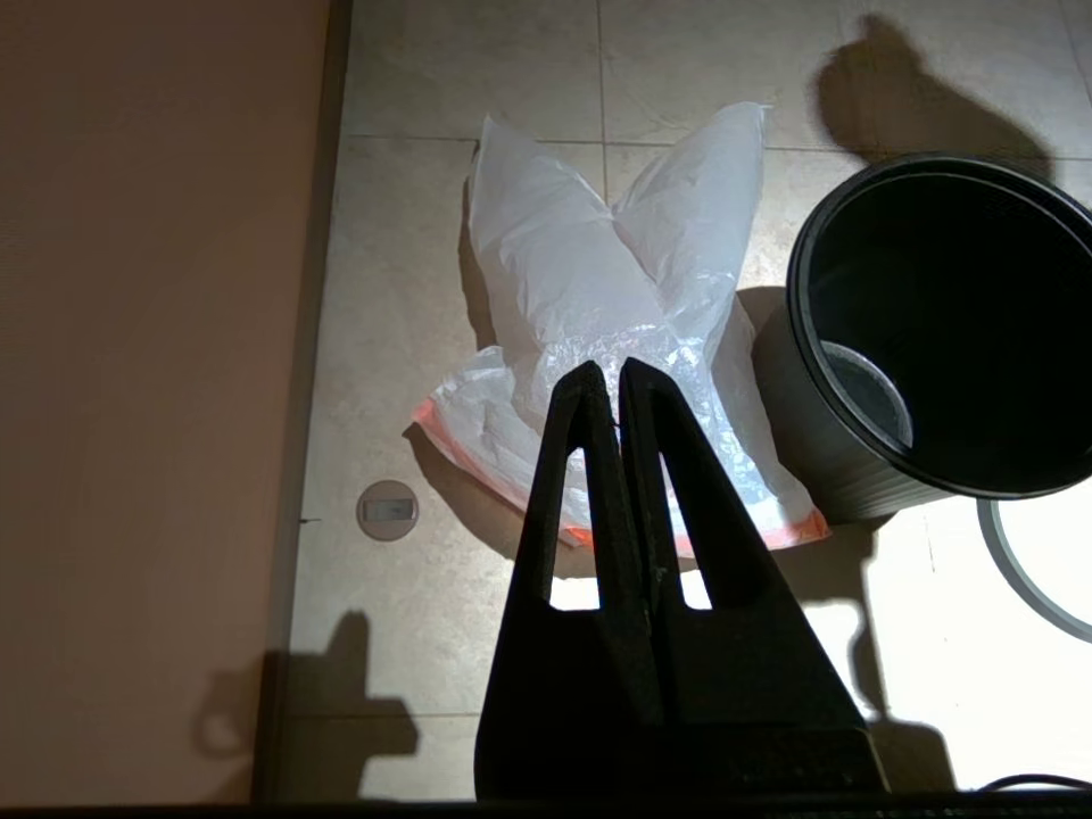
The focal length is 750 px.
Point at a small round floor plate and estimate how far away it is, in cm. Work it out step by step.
Location: (386, 510)
Edges: (356, 511), (419, 511)
Size in the image = 419 - 356 = 63 px
Physical size ~ 6.3 cm
Distance from the camera = focal length * physical size / size in the image = 750 * 6.3 / 63 = 75.0 cm
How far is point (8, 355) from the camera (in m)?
0.315
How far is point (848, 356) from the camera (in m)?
0.834
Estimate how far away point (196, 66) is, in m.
0.503
